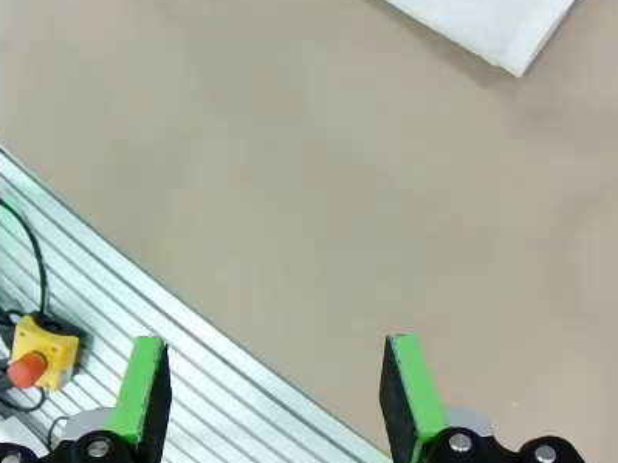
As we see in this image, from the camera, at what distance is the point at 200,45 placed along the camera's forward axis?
0.44 meters

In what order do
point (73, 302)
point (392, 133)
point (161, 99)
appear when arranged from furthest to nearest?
point (73, 302), point (161, 99), point (392, 133)

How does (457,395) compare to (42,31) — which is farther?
(42,31)

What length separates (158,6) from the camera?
0.44m

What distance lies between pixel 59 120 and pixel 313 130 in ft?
0.79

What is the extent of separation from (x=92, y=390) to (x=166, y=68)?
468mm

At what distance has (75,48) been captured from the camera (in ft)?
1.53

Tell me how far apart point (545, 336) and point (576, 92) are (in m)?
0.19

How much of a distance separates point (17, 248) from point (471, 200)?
0.59 metres

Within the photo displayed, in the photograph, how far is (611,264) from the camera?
392mm

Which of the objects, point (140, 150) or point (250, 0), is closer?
point (250, 0)

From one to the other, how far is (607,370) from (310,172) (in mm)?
292

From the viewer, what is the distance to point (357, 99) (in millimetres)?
418

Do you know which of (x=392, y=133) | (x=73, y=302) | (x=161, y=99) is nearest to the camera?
(x=392, y=133)

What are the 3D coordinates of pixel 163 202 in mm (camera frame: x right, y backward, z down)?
(-124, -470, -25)

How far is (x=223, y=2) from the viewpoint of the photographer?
1.405 ft

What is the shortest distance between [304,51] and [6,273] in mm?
541

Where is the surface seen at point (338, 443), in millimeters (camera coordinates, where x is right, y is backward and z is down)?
(37, -623, 246)

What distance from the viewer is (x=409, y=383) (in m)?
0.12

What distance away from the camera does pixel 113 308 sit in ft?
2.19

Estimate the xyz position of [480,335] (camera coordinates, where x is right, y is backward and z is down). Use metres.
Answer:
(0.136, -0.426, 0.081)

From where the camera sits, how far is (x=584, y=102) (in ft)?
1.24

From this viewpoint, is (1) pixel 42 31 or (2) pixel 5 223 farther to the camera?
(2) pixel 5 223
